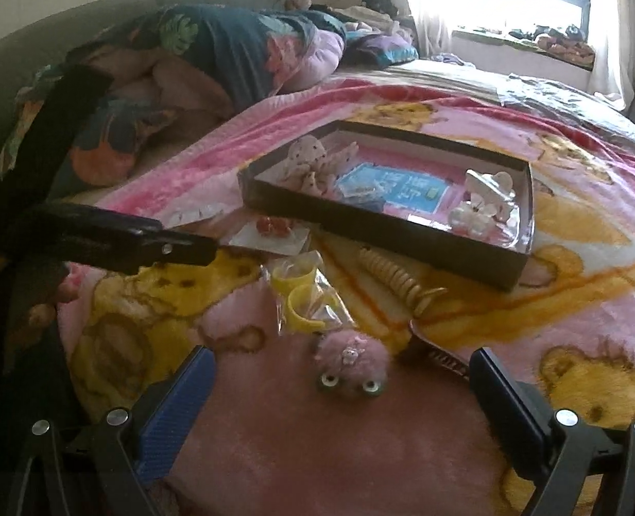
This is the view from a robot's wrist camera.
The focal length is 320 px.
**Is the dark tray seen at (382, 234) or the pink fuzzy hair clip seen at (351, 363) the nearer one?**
pink fuzzy hair clip

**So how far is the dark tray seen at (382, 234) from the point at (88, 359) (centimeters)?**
30.2

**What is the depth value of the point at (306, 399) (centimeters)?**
17.8

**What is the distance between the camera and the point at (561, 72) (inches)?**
67.5

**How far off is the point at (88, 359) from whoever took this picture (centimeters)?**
23.2

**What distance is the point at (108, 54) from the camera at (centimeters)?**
48.9

